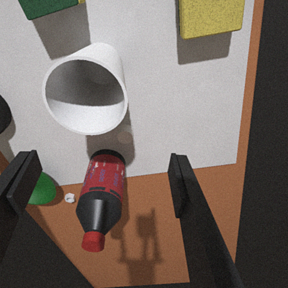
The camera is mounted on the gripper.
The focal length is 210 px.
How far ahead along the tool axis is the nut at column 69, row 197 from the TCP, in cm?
21.4 centimetres from the fingertips.
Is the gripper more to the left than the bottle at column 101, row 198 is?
no
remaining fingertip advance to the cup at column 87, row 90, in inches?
7.7 inches forward.
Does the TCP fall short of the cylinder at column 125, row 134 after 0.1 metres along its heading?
yes
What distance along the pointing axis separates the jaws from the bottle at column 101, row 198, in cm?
The bottle at column 101, row 198 is 11.3 centimetres ahead.
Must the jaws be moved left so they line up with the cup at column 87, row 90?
yes
